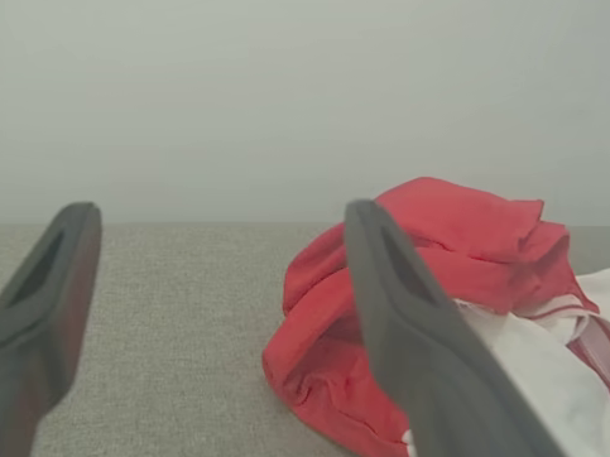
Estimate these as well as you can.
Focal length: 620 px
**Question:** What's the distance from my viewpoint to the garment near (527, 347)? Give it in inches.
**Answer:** It's roughly 11.6 inches from the lens.

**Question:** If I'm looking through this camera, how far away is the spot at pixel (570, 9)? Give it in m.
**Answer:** 0.690 meters, roughly.

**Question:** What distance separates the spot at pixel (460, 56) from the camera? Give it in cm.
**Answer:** It's 68.1 centimeters away.

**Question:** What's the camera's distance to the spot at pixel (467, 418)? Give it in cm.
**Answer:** 7.0 centimeters from the camera.

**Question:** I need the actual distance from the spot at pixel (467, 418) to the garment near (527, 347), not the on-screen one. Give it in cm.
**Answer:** I'd say 24.2 centimeters.

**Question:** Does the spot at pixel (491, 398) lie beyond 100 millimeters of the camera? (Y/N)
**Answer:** N

